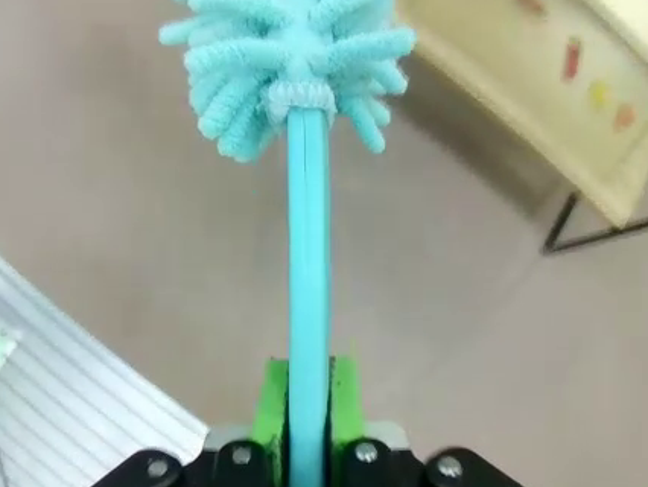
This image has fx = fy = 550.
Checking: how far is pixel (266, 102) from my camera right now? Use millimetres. Around 122 millimetres.
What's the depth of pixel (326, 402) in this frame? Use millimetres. The depth is 121 millimetres.
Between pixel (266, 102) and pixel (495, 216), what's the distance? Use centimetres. Just about 56.5 centimetres.
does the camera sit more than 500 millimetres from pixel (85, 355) yes
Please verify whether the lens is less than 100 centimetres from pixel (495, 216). yes
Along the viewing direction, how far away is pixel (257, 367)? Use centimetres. Maybe 58.2 centimetres.
